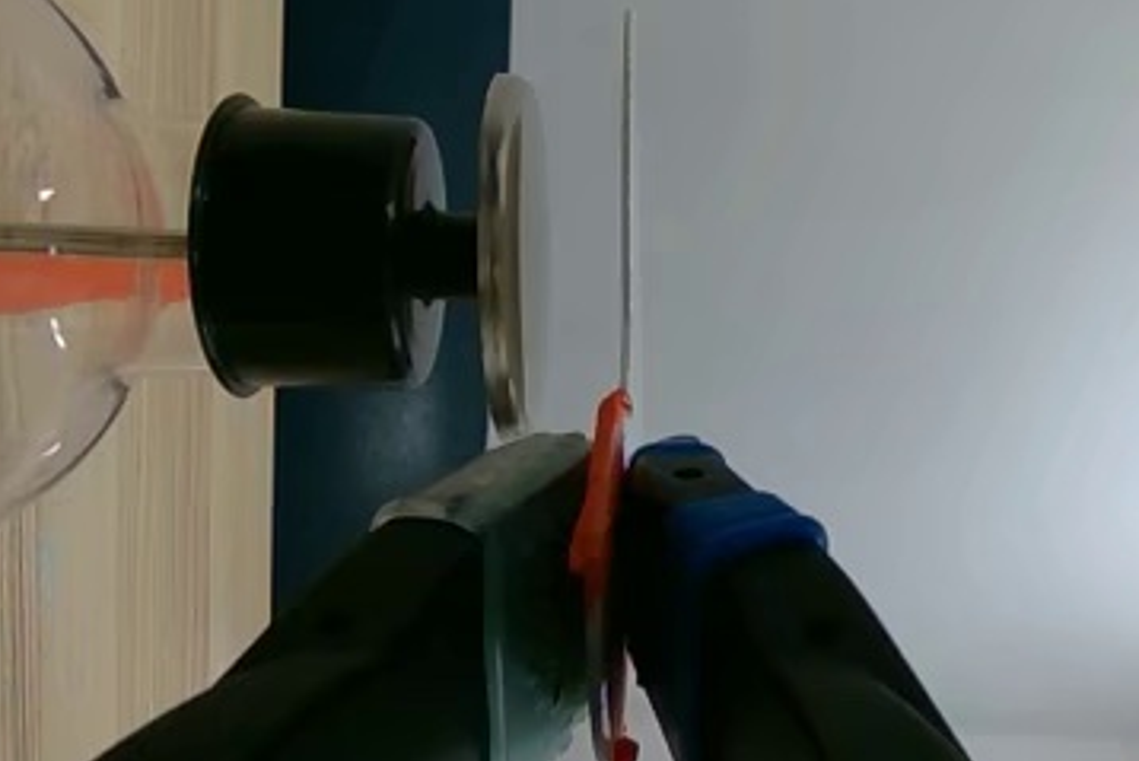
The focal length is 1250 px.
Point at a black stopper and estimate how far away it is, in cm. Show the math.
Location: (326, 246)
Edge pixels: (332, 116), (332, 383)
Size in pixels = 383 - 116 = 267 px
Physical size ~ 3.3 cm
Depth = focal length * physical size / size in pixels = 1250 * 3.3 / 267 = 15.4 cm
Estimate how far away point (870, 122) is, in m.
1.180
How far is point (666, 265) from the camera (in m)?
1.358
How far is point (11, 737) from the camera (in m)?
0.325
